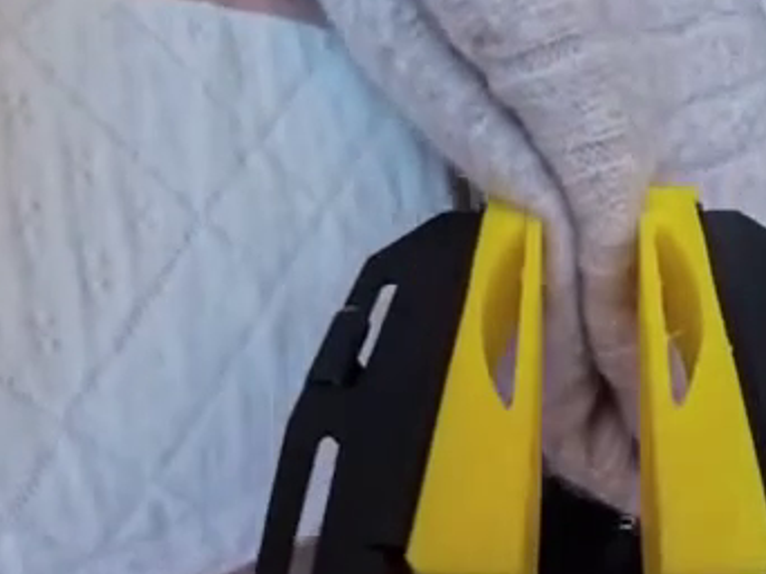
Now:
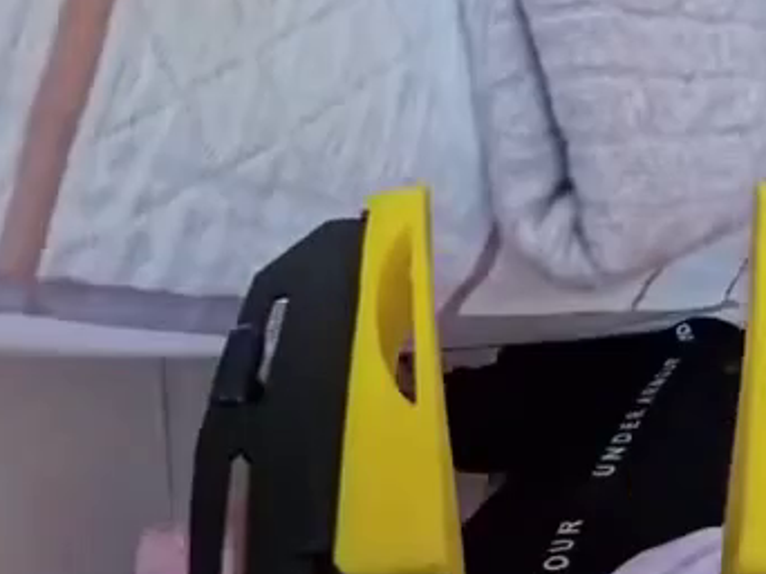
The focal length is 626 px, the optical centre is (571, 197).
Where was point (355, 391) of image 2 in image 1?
moved
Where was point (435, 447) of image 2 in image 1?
moved
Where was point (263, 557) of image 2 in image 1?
on the gripper
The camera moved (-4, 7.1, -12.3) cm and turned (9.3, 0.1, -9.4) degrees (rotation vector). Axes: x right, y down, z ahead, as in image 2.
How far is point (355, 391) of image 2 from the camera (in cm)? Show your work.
Match in image 1: it moved, so can't triangulate
Depth by eye ≈ 7.9 cm
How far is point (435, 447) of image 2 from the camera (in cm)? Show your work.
Match in image 1: it moved, so can't triangulate
Depth by eye ≈ 7.3 cm
